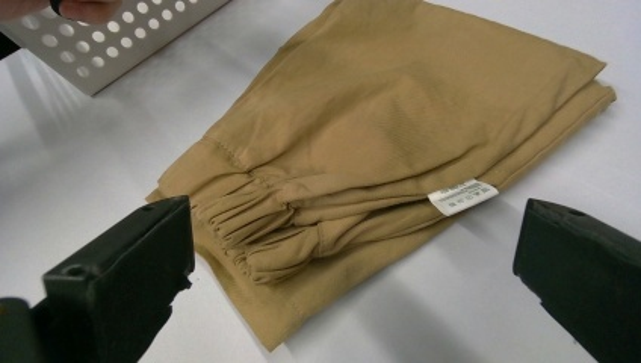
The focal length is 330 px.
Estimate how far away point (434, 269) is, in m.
0.156
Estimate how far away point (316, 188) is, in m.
0.156
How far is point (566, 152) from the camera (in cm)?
17.0
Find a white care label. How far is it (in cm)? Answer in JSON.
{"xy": [457, 198], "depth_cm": 14.8}
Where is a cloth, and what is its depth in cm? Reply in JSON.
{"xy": [410, 100], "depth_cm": 18.9}
